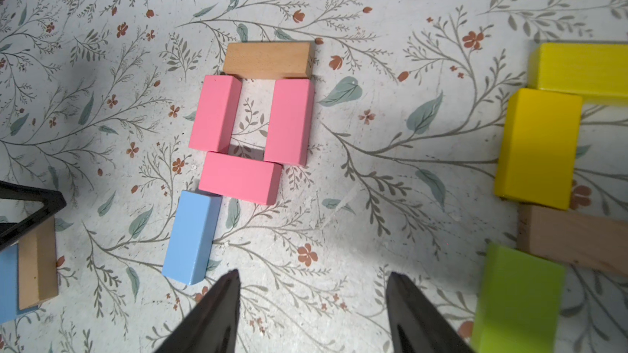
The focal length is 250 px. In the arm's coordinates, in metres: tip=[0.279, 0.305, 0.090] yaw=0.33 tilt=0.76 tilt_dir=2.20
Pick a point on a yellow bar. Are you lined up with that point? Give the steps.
Yellow bar: at (611, 73)
Going straight down, the gripper lands at: (348, 257)
Gap right in the picture ~ 0.149 m
Gap up in the picture ~ 0.097 m
Picture right, in the arm's axes = (cos(yaw), sin(yaw)) = (cos(0.33), sin(0.33)) = (0.946, 0.324)
Picture up, in the arm's axes = (-sin(yaw), cos(yaw)) = (-0.324, 0.946)
Move = gap right * picture right + gap up * picture up = 0.149 * (0.946, 0.324) + 0.097 * (-0.324, 0.946) = (0.110, 0.140) m
New position = tip + move = (0.279, 0.305) + (0.110, 0.140) = (0.389, 0.445) m
Length of the move = sqrt(0.110**2 + 0.140**2) = 0.178 m
Lined up (within 0.02 m)? 0.178 >= 0.02, so no
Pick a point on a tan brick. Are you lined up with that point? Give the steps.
Tan brick: at (267, 60)
Going straight down, the gripper lands at: (348, 257)
Gap right in the picture ~ -0.059 m
Gap up in the picture ~ 0.139 m
Picture right, in the arm's axes = (cos(yaw), sin(yaw)) = (cos(0.33), sin(0.33)) = (0.946, 0.324)
Picture up, in the arm's axes = (-sin(yaw), cos(yaw)) = (-0.324, 0.946)
Move = gap right * picture right + gap up * picture up = -0.059 * (0.946, 0.324) + 0.139 * (-0.324, 0.946) = (-0.101, 0.112) m
New position = tip + move = (0.279, 0.305) + (-0.101, 0.112) = (0.178, 0.417) m
Length of the move = sqrt((-0.101)**2 + 0.112**2) = 0.151 m
Lined up (within 0.02 m)? 0.151 >= 0.02, so no
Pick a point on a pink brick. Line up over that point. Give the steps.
Pink brick: at (215, 112)
Going straight down, the gripper lands at: (348, 257)
Gap right in the picture ~ -0.104 m
Gap up in the picture ~ 0.101 m
Picture right, in the arm's axes = (cos(yaw), sin(yaw)) = (cos(0.33), sin(0.33)) = (0.946, 0.324)
Picture up, in the arm's axes = (-sin(yaw), cos(yaw)) = (-0.324, 0.946)
Move = gap right * picture right + gap up * picture up = -0.104 * (0.946, 0.324) + 0.101 * (-0.324, 0.946) = (-0.131, 0.062) m
New position = tip + move = (0.279, 0.305) + (-0.131, 0.062) = (0.148, 0.367) m
Length of the move = sqrt((-0.131)**2 + 0.062**2) = 0.145 m
Lined up before moving (within 0.02 m)? 0.145 >= 0.02, so no
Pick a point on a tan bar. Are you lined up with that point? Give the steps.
Tan bar: at (599, 247)
Going straight down, the gripper lands at: (348, 257)
Gap right in the picture ~ 0.129 m
Gap up in the picture ~ 0.012 m
Picture right, in the arm's axes = (cos(yaw), sin(yaw)) = (cos(0.33), sin(0.33)) = (0.946, 0.324)
Picture up, in the arm's axes = (-sin(yaw), cos(yaw)) = (-0.324, 0.946)
Move = gap right * picture right + gap up * picture up = 0.129 * (0.946, 0.324) + 0.012 * (-0.324, 0.946) = (0.118, 0.053) m
New position = tip + move = (0.279, 0.305) + (0.118, 0.053) = (0.397, 0.358) m
Length of the move = sqrt(0.118**2 + 0.053**2) = 0.129 m
Lined up (within 0.02 m)? 0.129 >= 0.02, so no
